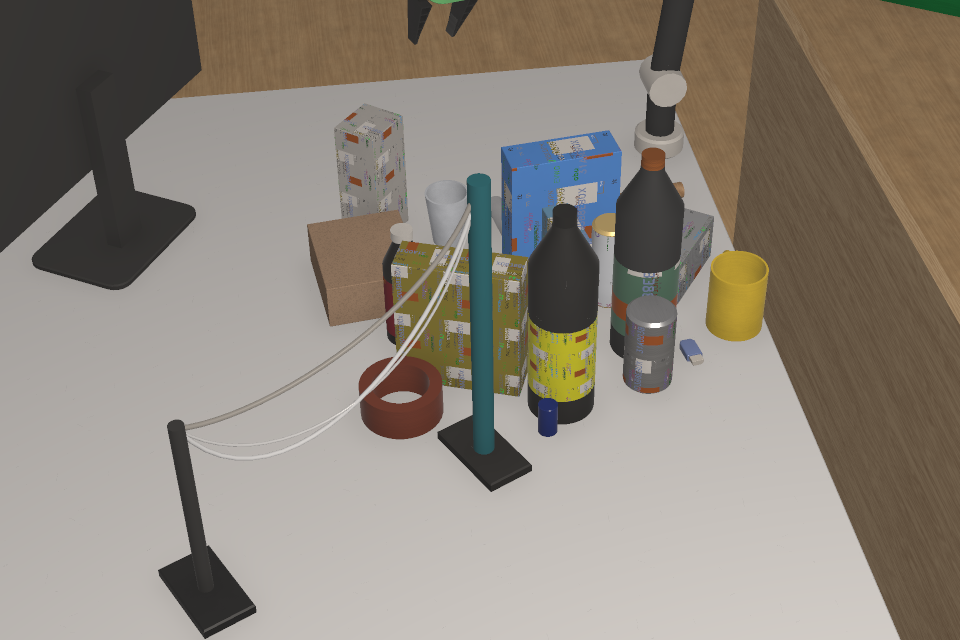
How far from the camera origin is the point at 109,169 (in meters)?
2.294

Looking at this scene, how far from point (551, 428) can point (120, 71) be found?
827mm

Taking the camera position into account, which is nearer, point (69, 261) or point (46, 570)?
point (46, 570)

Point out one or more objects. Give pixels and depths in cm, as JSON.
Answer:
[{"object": "cup", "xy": [445, 209], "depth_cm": 232.4}, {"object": "cylinder", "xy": [547, 417], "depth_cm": 204.2}]

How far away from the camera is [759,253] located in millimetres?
2916

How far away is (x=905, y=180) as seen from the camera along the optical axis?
3.717 m

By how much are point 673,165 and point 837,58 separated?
1.777 meters

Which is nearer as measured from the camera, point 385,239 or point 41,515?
point 41,515

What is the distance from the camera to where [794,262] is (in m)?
2.703

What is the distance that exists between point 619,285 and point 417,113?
0.695 meters

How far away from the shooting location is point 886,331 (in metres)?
2.286

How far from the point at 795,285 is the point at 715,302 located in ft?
1.869

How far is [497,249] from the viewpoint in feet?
7.796

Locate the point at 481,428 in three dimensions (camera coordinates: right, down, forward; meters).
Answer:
(0.002, 0.135, 1.992)

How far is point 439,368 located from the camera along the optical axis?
2125 millimetres

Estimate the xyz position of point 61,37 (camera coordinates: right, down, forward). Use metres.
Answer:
(-0.565, -0.382, 2.156)

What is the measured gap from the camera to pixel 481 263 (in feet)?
5.991
